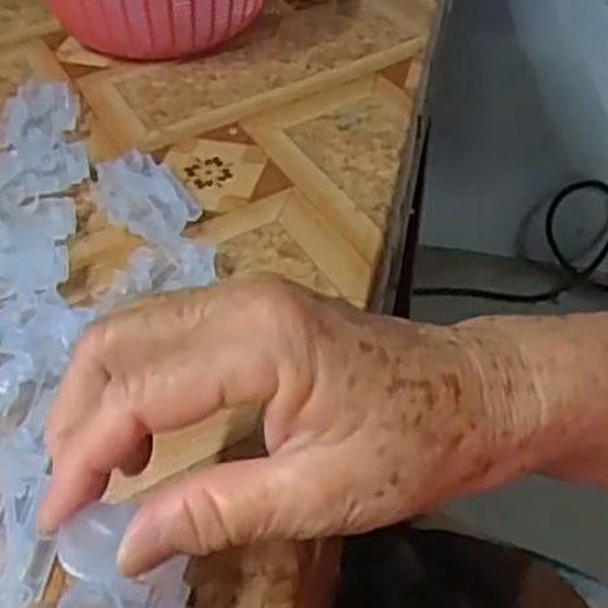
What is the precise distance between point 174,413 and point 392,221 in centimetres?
24.9

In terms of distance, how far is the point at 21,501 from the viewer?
32.0 centimetres

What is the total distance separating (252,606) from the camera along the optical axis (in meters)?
0.289

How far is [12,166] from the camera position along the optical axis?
1.543ft

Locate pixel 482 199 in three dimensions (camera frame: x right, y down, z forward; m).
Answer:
(0.350, -0.205, 1.727)

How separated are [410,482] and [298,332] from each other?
0.051m

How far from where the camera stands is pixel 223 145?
19.85 inches

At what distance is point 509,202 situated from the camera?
1.738m

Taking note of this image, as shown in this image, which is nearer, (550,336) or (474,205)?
(550,336)

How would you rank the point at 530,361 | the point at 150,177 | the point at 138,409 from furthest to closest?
the point at 150,177 → the point at 530,361 → the point at 138,409

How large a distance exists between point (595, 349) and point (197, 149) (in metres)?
0.290

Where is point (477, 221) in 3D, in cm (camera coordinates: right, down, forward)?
(34.0, -16.4, 173.6)

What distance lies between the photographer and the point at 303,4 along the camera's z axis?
26.62 inches

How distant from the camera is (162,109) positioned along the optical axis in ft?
1.785

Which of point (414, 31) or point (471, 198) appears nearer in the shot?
point (414, 31)

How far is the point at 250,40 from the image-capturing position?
61.5 centimetres

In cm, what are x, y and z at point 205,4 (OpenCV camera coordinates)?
(-6.6, -20.0, 56.8)

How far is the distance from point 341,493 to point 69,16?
0.445 meters

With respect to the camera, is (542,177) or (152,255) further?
(542,177)

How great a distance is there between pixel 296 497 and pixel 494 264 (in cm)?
147.1

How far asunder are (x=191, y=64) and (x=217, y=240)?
20.2 cm

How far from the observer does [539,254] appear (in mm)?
1701

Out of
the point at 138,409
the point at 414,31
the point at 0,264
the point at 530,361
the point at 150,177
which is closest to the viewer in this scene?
the point at 138,409
